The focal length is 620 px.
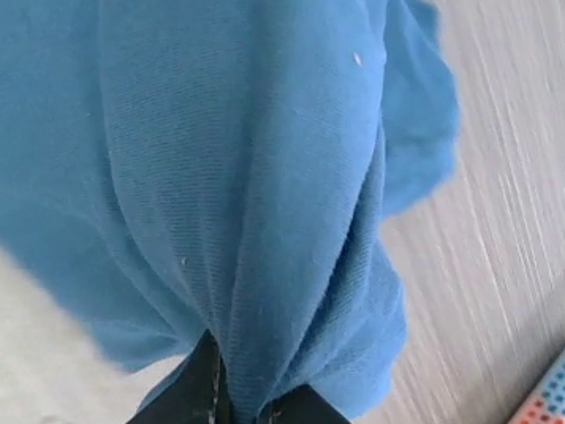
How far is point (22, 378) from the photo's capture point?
290mm

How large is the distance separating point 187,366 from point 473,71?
1.204ft

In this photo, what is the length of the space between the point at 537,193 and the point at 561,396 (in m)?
0.162

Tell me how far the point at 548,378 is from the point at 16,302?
427 millimetres

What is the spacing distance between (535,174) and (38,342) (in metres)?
0.374

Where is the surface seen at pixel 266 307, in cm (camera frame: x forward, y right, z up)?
(10.3, -0.3, -1.6)

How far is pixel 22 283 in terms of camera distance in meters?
0.284

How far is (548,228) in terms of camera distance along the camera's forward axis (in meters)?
0.501

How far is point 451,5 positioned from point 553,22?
4.09 inches

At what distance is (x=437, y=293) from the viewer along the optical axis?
0.442 meters

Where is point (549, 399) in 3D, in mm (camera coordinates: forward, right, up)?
(492, 215, -151)

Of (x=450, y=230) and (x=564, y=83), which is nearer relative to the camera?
(x=450, y=230)

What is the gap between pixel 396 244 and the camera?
412 millimetres

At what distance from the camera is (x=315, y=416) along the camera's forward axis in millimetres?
88

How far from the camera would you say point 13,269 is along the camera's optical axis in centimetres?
28.1

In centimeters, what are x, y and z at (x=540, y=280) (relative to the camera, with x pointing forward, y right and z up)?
(50.7, 21.0, -5.7)

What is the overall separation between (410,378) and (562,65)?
0.258 metres

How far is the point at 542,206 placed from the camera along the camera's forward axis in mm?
492

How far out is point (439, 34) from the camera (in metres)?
0.401
